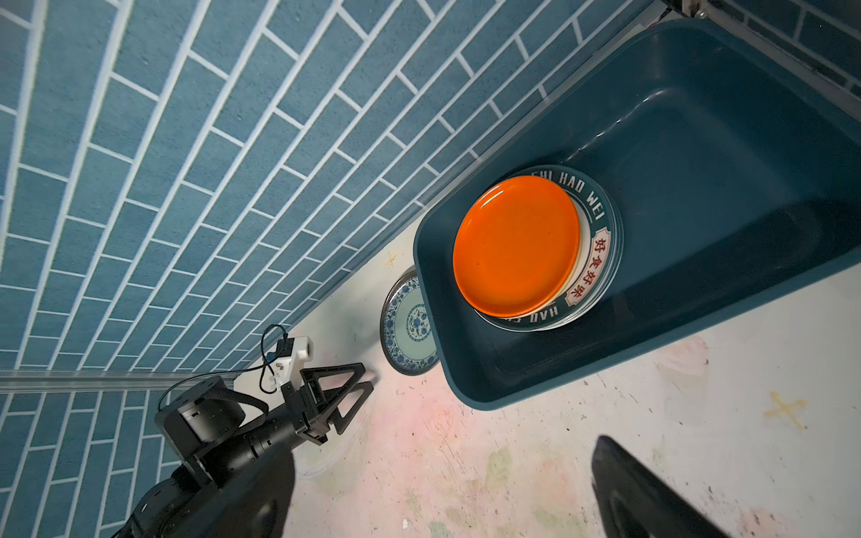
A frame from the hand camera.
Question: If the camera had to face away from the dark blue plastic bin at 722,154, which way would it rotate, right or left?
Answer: left

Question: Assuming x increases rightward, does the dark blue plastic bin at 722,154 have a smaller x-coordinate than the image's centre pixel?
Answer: no

